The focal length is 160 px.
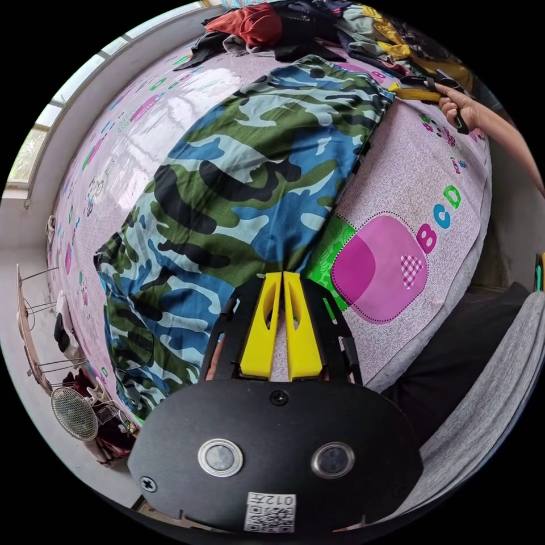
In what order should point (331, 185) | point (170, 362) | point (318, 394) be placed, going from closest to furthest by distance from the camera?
point (318, 394) → point (331, 185) → point (170, 362)

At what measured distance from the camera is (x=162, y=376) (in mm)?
233

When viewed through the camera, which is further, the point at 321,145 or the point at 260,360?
the point at 321,145

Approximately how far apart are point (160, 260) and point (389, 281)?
32.8 cm

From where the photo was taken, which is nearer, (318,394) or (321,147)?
(318,394)

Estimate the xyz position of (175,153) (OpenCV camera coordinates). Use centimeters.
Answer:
(-17.2, -21.3, 19.4)

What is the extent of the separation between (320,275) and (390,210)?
0.450 feet

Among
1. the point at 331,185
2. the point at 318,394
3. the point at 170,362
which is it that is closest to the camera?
the point at 318,394

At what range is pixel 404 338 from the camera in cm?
18.0

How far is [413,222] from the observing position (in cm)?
17.3

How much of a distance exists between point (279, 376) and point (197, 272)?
0.618 ft

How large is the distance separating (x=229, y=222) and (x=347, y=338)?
0.604 feet

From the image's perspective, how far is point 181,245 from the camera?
20.1 centimetres

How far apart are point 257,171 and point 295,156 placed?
56 mm

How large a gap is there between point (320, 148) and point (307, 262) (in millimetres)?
161

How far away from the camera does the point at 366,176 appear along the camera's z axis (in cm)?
17.9

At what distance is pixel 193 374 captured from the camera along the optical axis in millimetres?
230

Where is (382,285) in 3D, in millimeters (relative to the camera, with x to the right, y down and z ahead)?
(144, 12, 184)

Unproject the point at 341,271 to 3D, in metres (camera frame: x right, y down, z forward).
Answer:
(0.084, -0.007, 0.192)

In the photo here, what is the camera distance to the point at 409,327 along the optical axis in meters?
0.179

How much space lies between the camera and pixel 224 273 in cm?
19.9

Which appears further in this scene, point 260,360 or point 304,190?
point 304,190

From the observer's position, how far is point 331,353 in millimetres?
67
